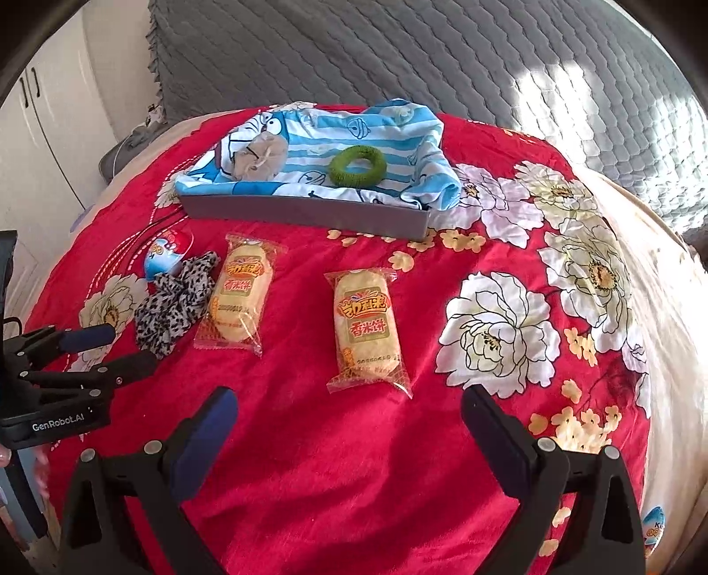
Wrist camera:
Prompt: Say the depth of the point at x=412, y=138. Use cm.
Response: That's 32.0 cm.

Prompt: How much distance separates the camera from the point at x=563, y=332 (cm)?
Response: It's about 18.1 cm away.

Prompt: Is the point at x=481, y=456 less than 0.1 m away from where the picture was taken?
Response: No.

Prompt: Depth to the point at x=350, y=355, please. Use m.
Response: It's about 0.170 m away.

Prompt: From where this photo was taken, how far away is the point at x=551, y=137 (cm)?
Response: It's 43.2 cm away.

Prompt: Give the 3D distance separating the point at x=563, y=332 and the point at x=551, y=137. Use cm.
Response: ~58.5 cm

